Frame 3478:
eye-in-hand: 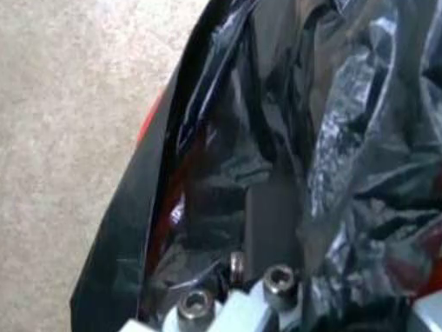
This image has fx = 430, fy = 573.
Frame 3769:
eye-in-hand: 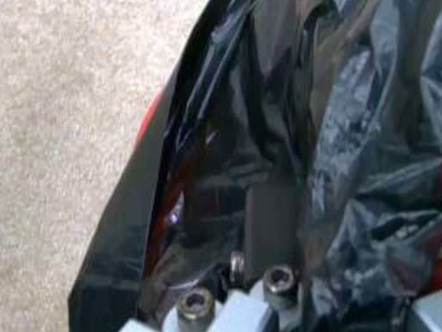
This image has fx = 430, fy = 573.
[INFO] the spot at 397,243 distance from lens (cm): 8
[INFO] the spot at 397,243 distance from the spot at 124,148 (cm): 41
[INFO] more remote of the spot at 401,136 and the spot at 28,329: spot at 28,329
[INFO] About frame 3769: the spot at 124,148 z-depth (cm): 46
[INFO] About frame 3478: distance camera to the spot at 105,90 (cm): 58
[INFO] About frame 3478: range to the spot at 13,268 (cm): 43
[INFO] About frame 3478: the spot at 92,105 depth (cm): 56
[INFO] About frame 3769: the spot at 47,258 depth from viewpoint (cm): 39
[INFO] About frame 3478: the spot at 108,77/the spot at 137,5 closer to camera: spot at 108,77
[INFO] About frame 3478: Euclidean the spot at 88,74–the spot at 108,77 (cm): 3
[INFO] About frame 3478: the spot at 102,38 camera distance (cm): 62
